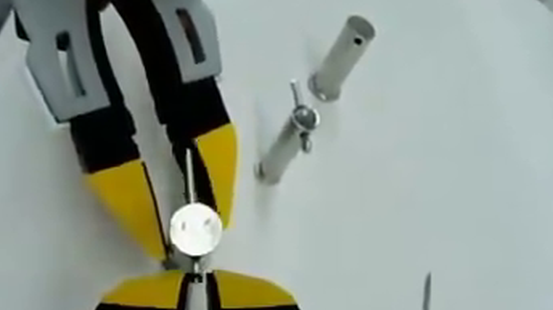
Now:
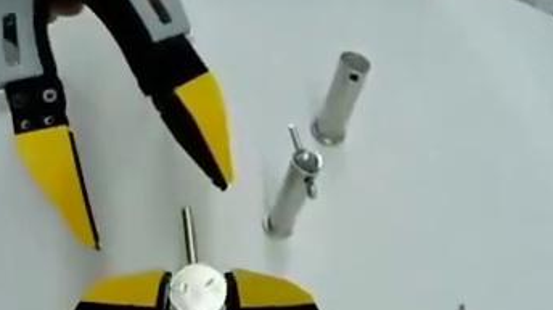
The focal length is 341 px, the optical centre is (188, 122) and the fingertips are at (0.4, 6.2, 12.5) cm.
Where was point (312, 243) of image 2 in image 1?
[297, 194]
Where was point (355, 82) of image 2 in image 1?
[359, 45]
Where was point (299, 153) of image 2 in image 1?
[299, 109]
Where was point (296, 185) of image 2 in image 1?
[292, 138]
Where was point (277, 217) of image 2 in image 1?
[269, 165]
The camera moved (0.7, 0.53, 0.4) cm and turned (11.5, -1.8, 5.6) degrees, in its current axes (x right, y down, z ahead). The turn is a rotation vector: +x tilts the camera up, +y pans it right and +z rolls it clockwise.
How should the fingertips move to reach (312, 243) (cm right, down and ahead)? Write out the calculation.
In image 1: (297, 194)
Lens distortion: too large to triangulate
Depth ≈ 17.2 cm
Right of the camera ≈ 6.9 cm
Down from the camera ≈ 6.7 cm
Offset = (right, down, depth) - fingertips = (6.9, 6.7, 17.2) - (0.4, 6.2, 12.5) = (6.5, 0.5, 4.7) cm
Would closing now pinch that exact spot? no
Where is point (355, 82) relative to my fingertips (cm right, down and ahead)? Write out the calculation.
In image 1: (359, 45)
Lens distortion: too large to triangulate
Depth ≈ 17.7 cm
Right of the camera ≈ 9.5 cm
Down from the camera ≈ -2.3 cm
Offset = (right, down, depth) - fingertips = (9.5, -2.3, 17.7) - (0.4, 6.2, 12.5) = (9.1, -8.5, 5.2) cm
Would closing now pinch that exact spot? no
